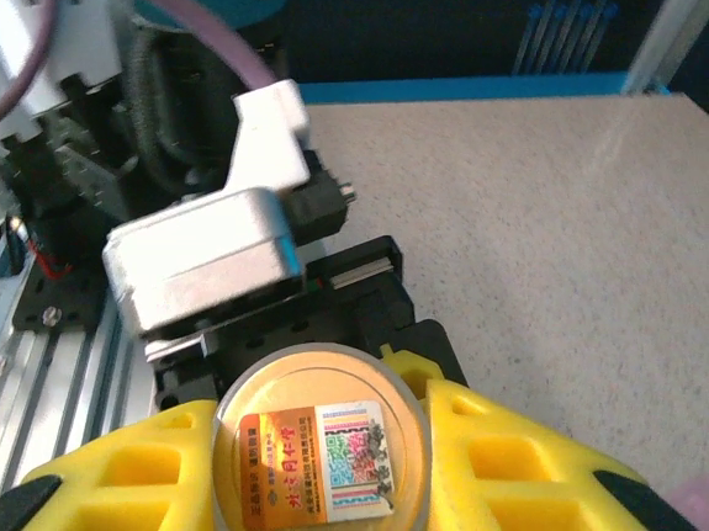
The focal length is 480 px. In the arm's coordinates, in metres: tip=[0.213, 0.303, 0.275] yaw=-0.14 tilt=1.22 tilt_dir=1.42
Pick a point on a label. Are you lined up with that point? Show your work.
Label: at (316, 466)
Spot straight below the gripper: (323, 419)
Offset right in the image ≈ -0.001 m
Offset up in the image ≈ -0.013 m
Image right, in the arm's axes = (cos(yaw), sin(yaw)) = (cos(-0.14), sin(-0.14)) = (0.990, -0.140)
Image up, in the arm's axes = (-sin(yaw), cos(yaw)) = (0.140, 0.990)
Move = offset right × image right + offset up × image up = -0.001 × (0.990, -0.140) + (-0.013) × (0.140, 0.990) = (-0.003, -0.013) m
Target = tip + move = (0.213, 0.303) + (-0.003, -0.013) = (0.210, 0.290) m
Length of the move = √((-0.003)² + (-0.013)²) = 0.013 m
Lined up (within 0.02 m)? 0.013 < 0.02, so yes
